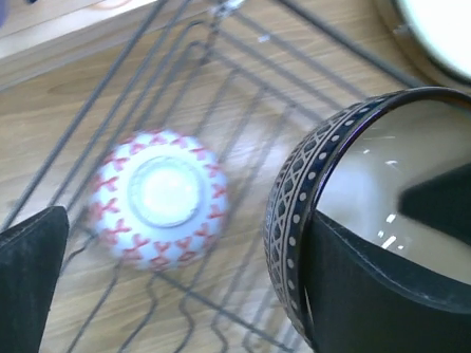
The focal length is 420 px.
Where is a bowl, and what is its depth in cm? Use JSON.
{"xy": [157, 203], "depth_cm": 28.7}
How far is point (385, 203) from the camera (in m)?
0.20
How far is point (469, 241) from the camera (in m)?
0.17
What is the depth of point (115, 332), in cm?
34.3
